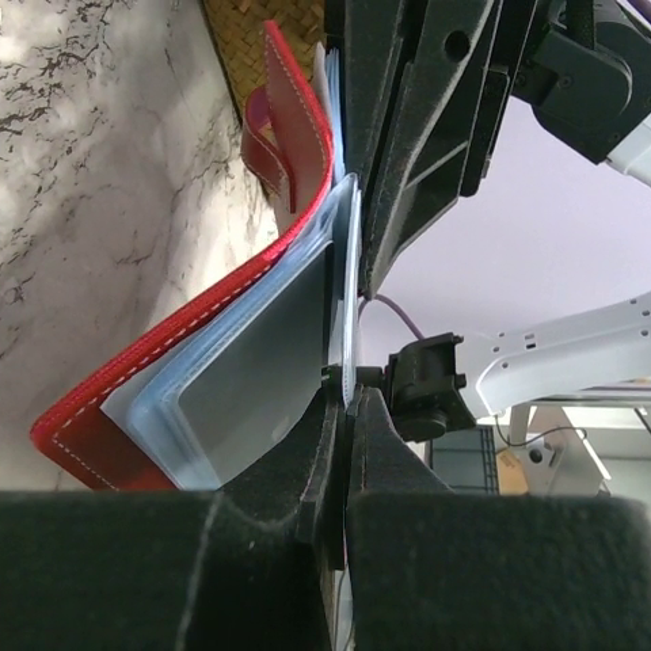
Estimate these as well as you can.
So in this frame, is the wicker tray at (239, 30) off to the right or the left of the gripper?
Left

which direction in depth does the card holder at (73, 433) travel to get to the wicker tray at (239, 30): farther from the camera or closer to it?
Farther

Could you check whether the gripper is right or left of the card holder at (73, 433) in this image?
Right

